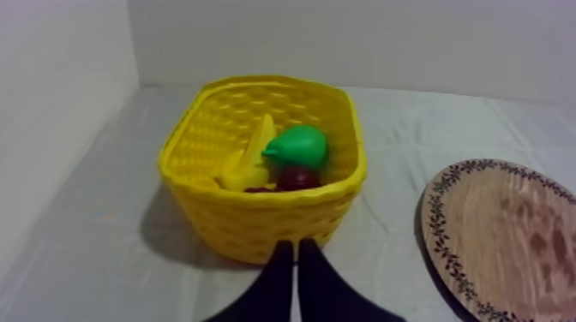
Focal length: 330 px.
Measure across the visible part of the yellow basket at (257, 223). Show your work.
Physical size ≈ 18.0 cm
Opposite edges: (170, 191), (362, 138)
Size in pixels = √((362 − 170)² + (191 − 138)²) = 199 px
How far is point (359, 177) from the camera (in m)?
0.268
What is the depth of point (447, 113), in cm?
55.9
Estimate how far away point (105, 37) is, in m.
0.502
